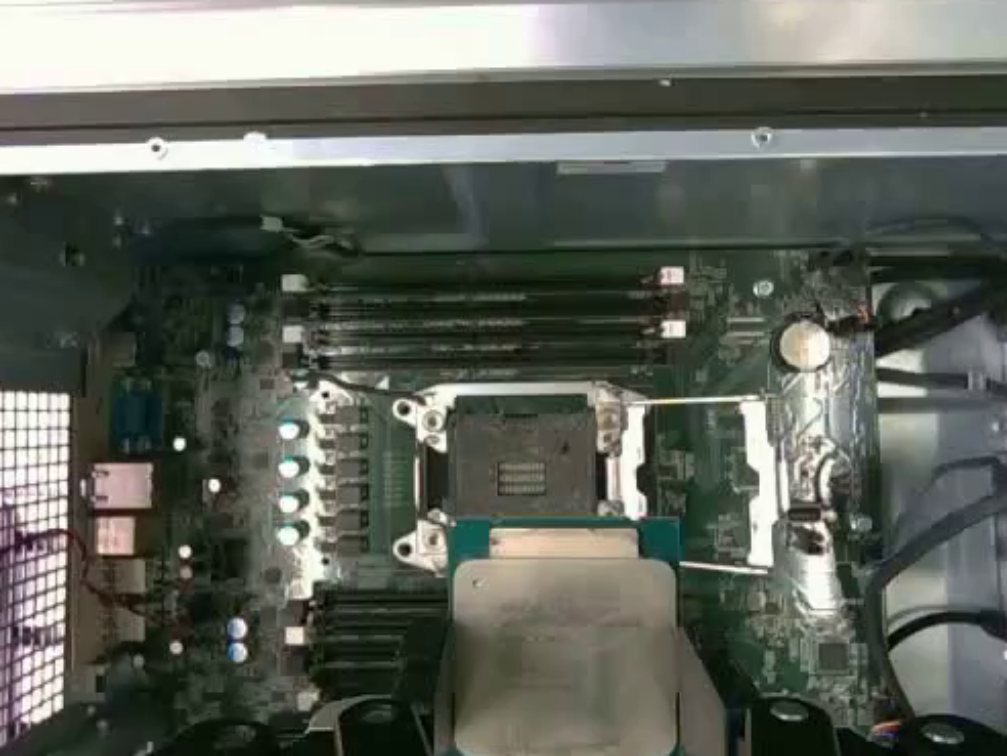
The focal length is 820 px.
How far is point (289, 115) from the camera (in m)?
0.18
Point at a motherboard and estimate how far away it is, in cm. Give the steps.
Pixel: (320, 412)
Opposite edges: (95, 488), (877, 488)
Apparent size = 877 − 95 = 782 px
Physical size ≈ 29.8 cm
Depth = focal length × physical size ÷ apparent size = 820 × 29.8 ÷ 782 = 31.2 cm
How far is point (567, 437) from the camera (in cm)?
32.1
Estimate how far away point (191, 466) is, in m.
0.33
